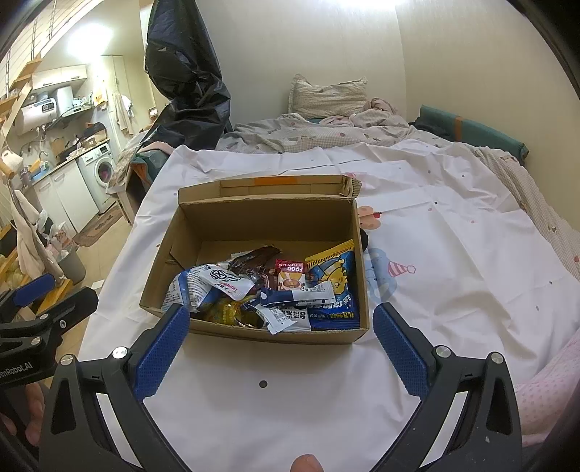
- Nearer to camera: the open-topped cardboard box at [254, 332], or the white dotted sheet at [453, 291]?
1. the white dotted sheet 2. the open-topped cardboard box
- 2
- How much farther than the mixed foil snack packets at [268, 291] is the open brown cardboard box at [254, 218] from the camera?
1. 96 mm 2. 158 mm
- 1
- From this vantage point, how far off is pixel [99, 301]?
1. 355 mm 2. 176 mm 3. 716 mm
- 1
